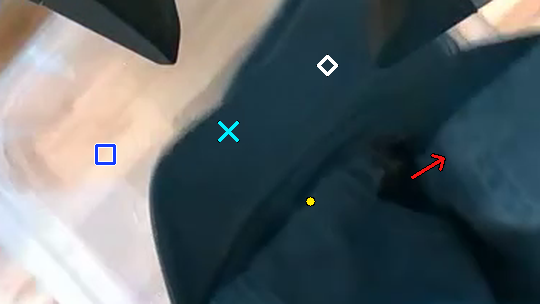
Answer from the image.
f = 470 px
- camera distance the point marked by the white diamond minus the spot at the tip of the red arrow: 6.4 cm
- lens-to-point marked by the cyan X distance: 26.2 cm
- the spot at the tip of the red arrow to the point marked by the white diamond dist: 8.7 cm
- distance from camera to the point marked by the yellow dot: 20.2 cm
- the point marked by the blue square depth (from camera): 36.2 cm
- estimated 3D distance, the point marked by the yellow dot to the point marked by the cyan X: 8.0 cm
